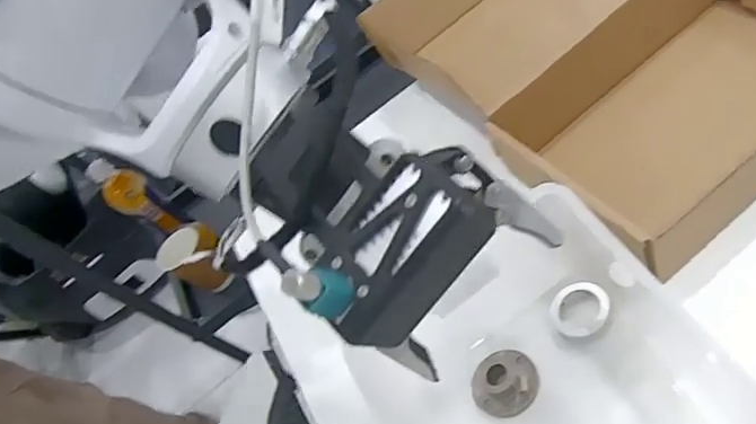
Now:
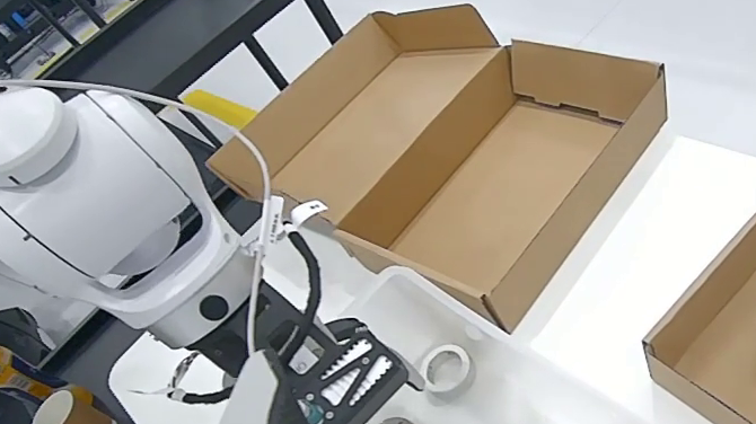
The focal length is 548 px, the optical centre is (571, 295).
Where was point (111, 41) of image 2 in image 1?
out of view
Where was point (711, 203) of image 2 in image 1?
out of view
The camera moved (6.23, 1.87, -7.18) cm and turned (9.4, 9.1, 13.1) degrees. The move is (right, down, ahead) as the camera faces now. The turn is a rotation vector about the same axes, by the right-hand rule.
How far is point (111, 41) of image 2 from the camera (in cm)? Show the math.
Match in image 1: out of view, so can't triangulate
Depth by eye ≈ 76.8 cm
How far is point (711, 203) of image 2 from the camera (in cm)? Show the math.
Match in image 1: out of view, so can't triangulate
Depth by eye ≈ 53.0 cm
